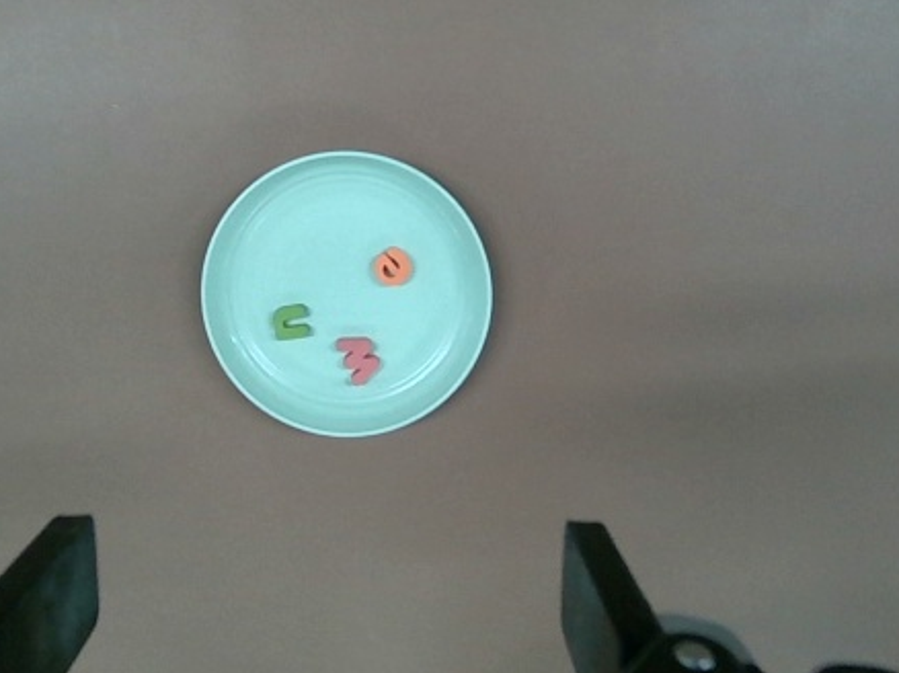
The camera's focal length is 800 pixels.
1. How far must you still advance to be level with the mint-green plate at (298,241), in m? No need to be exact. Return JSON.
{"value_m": 0.40}
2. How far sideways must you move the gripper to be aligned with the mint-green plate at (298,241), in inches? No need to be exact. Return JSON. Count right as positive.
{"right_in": -2}
